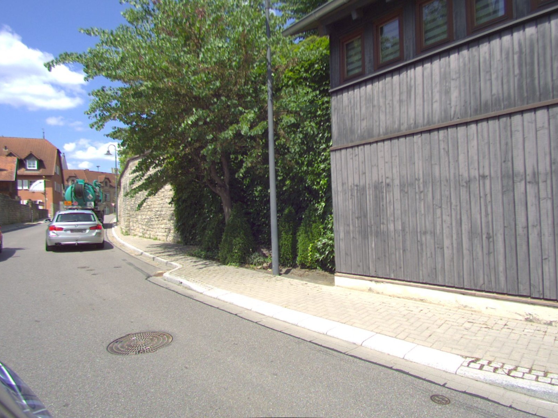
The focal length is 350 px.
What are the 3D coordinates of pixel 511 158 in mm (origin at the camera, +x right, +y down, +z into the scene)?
(2844, -602, 4180)

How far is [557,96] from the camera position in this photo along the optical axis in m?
3.83

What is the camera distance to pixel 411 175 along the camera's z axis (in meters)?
5.17

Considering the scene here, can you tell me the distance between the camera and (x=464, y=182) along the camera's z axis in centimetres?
461

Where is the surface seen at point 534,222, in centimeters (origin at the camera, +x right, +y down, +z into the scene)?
(300, 16, 401)

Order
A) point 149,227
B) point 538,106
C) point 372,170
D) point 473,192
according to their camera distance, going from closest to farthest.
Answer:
point 538,106 → point 473,192 → point 372,170 → point 149,227

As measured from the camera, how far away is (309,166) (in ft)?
31.8

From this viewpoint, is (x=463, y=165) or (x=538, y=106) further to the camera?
(x=463, y=165)

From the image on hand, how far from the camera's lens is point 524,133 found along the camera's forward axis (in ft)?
13.4

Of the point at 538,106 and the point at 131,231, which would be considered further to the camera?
the point at 131,231

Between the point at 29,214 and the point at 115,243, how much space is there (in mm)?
27045

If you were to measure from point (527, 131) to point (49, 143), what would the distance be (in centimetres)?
6409

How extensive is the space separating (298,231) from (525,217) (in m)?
5.53

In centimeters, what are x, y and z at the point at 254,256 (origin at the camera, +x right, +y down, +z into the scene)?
(-65, 122, 920)

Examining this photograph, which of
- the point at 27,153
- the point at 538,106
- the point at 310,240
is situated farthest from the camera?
the point at 27,153

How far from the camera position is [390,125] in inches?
218

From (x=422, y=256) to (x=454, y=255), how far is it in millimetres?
462

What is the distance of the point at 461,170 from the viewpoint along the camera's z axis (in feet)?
15.3

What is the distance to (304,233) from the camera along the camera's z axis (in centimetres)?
840

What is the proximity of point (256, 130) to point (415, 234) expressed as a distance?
3.79m

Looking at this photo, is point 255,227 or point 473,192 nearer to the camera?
point 473,192

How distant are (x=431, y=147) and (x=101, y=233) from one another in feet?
37.6

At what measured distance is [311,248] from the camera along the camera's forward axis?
8.19 m
